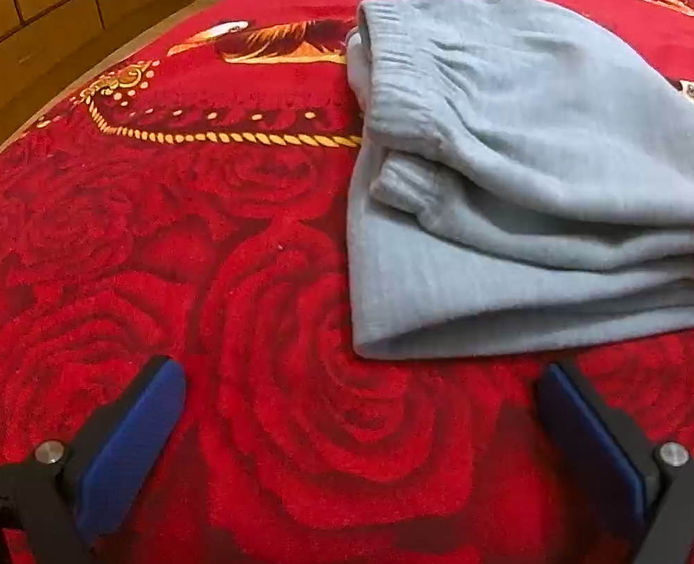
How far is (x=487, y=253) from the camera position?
10.8 cm

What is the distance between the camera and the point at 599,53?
14.1 centimetres

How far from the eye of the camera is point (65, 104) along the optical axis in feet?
0.792

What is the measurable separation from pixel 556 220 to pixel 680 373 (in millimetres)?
63

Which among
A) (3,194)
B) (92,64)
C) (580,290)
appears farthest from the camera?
(92,64)

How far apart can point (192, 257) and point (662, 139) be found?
17.3 centimetres

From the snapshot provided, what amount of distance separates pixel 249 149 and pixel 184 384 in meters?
0.108

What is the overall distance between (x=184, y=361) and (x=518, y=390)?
0.089m

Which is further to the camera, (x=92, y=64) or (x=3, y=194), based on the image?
(x=92, y=64)

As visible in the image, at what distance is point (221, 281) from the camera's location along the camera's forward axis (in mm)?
128

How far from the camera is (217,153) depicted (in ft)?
0.562

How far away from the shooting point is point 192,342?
0.115m

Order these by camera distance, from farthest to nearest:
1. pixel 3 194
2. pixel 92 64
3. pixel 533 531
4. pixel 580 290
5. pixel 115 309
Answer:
pixel 92 64 > pixel 3 194 > pixel 115 309 > pixel 580 290 > pixel 533 531

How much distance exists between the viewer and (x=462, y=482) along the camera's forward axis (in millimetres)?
89

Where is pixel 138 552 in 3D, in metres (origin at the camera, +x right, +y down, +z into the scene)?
(-0.050, 0.066, 0.079)

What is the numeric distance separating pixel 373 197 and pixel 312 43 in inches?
7.35

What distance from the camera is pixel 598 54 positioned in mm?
141

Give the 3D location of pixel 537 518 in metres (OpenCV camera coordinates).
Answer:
(0.043, 0.056, 0.081)

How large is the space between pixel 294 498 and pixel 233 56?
0.854ft

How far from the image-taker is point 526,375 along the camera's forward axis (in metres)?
0.104

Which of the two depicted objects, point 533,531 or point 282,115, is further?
point 282,115

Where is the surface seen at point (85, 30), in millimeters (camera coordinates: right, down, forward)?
(-1058, -961, 1241)
